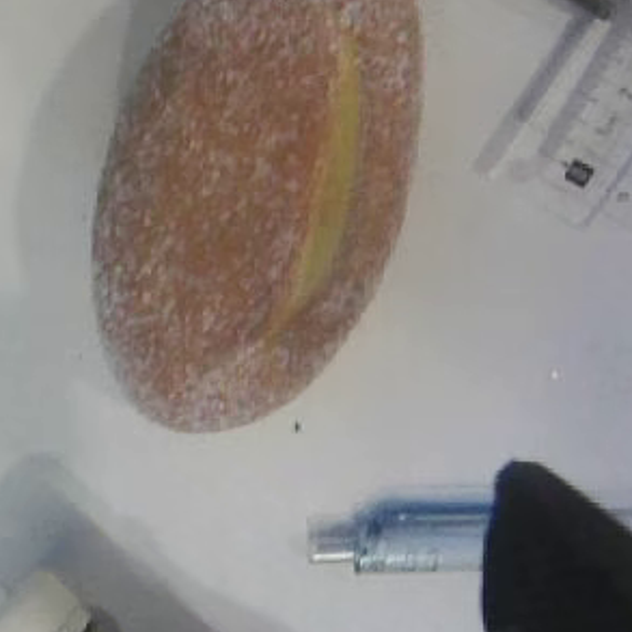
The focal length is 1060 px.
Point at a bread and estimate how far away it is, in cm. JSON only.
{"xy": [251, 197], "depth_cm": 20.0}
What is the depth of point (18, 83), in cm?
26.6
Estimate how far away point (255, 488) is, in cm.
26.7
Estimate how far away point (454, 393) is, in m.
0.258
